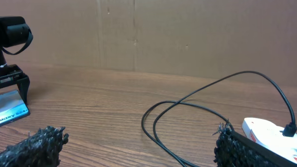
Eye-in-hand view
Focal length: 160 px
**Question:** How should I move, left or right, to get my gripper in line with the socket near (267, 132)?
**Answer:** Right, that's it.

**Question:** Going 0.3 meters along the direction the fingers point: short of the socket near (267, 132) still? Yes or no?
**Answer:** no

